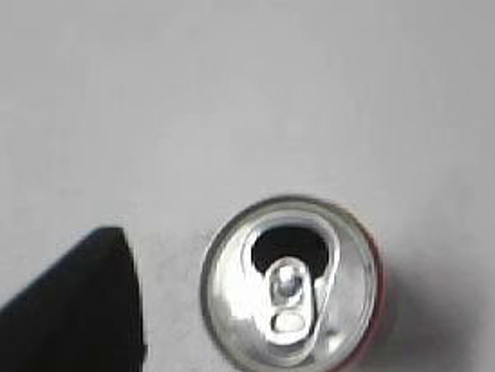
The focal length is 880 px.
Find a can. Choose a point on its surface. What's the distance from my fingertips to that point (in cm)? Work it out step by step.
Where the fingertips would meet: at (369, 295), depth ≈ 12.1 cm
Can: at (291, 273), depth ≈ 25.9 cm
Forward = object depth - fingertip depth = 25.9 - 12.1 = 13.8 cm
Right of the fingertips ≈ -2.4 cm
Down from the fingertips ≈ 2.2 cm
Total distance = √(forward² + right² + down²) = √(13.8² + (-2.4)² + 2.2²) = 14.2 cm
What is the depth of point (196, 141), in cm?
41.4
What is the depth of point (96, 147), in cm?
41.6
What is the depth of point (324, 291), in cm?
25.9
